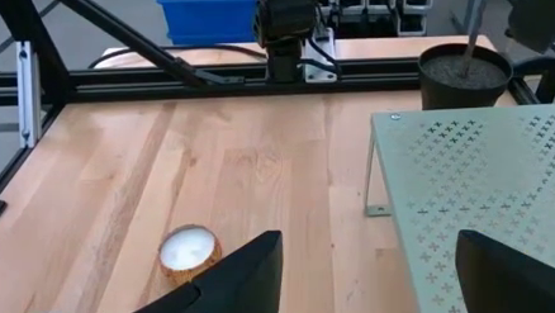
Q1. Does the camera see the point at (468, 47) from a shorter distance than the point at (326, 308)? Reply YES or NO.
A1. NO

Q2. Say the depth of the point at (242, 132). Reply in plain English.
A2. The point at (242, 132) sits about 613 millimeters away.

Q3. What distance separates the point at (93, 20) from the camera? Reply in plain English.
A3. About 616 millimeters from the camera.

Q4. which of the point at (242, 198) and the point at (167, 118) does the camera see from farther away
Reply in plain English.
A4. The point at (167, 118) is the more distant one.

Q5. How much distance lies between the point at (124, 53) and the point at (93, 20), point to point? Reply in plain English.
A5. About 190 millimeters, straight-line.

